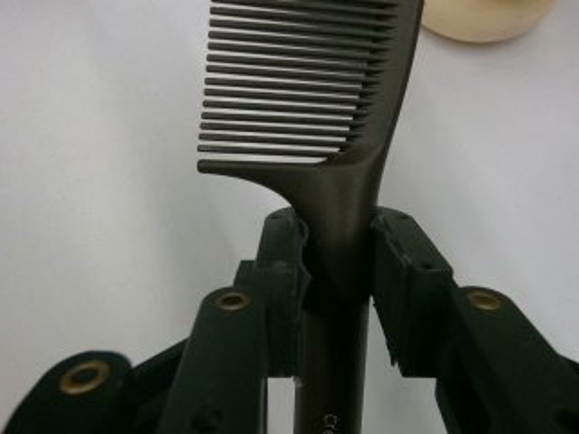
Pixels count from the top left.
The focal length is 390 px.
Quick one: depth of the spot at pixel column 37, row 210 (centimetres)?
18.6 centimetres
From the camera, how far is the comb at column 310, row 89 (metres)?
0.082 metres
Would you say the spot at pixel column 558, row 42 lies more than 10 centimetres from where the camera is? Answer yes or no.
yes
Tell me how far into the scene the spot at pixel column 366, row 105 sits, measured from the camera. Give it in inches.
3.2 inches
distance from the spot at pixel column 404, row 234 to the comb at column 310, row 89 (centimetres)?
3.6 centimetres
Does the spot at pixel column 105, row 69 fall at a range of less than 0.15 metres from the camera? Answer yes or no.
no
